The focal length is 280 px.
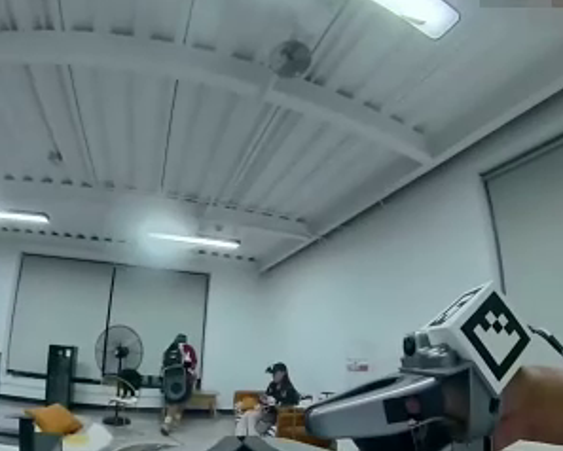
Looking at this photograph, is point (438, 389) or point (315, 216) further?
point (315, 216)

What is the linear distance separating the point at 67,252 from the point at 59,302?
87.4cm

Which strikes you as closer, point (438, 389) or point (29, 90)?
point (438, 389)

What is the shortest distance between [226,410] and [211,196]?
3.696 m

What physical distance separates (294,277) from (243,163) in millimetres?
2277

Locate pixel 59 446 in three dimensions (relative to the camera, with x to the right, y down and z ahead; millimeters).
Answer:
(-936, 903, 751)

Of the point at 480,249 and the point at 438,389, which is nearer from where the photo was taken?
the point at 438,389

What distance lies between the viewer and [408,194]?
112.29 inches

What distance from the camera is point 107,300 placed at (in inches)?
165.07

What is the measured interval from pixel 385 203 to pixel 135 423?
4.409 meters

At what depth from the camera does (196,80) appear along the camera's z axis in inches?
66.53

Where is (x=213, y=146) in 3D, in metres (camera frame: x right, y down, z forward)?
(-0.603, -0.732, 2.594)

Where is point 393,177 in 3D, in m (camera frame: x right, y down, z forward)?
(1.059, -0.479, 2.750)

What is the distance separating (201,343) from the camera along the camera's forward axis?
458.2cm

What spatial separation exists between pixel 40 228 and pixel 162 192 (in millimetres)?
2634

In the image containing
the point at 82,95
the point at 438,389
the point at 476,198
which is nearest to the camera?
the point at 438,389

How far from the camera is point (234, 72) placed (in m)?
1.726

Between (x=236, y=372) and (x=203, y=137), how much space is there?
396.1cm

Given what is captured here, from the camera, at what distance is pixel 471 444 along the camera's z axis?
163 mm

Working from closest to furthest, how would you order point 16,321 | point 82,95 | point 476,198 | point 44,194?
point 82,95, point 476,198, point 44,194, point 16,321

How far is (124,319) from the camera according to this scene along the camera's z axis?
4.211 m

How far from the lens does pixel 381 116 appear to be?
2214 millimetres

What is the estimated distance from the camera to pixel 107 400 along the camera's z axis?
11.784ft
